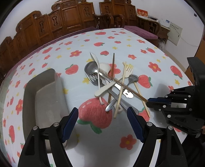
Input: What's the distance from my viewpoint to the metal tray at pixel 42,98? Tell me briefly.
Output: Approximately 193 mm.
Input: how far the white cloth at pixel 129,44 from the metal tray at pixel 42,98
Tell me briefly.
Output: Somewhere around 434 mm.
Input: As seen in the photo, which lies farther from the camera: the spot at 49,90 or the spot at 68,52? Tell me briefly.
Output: The more distant is the spot at 68,52.
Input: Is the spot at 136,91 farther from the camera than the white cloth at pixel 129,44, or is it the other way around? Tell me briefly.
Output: The white cloth at pixel 129,44 is the more distant one.
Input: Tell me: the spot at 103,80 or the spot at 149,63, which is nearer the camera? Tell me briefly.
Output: The spot at 103,80, it seems.
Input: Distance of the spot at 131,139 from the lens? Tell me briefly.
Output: About 127 mm.
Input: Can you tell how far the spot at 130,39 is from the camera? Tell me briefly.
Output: Looks like 410 mm.
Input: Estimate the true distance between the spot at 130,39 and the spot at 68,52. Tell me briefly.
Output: Close to 357 mm.
